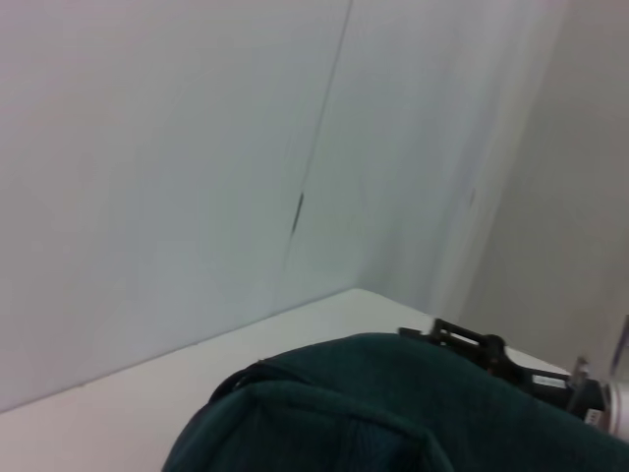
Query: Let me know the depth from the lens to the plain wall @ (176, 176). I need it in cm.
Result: 45.7 cm, roughly.
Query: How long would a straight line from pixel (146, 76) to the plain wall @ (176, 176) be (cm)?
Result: ~8.5 cm
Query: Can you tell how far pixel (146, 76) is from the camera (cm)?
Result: 39.7 cm.
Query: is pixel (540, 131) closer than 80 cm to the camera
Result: no
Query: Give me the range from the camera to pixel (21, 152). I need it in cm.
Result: Roughly 33.7 cm from the viewpoint.
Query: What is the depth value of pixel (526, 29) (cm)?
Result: Maybe 119.8 cm.
